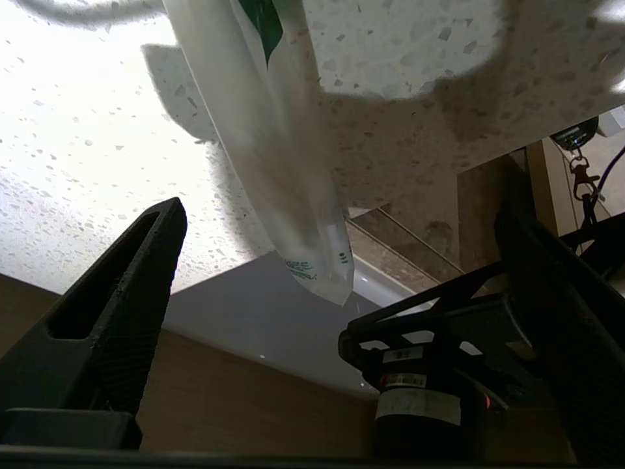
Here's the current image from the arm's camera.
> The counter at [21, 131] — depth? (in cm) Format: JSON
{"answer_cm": 16.3}
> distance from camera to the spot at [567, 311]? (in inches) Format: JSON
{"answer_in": 3.7}
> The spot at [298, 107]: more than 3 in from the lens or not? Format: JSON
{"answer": true}
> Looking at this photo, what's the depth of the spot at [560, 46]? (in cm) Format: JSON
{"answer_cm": 10.4}
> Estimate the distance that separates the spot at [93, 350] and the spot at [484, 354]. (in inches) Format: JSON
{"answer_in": 11.6}
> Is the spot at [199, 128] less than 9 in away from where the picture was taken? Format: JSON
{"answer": true}
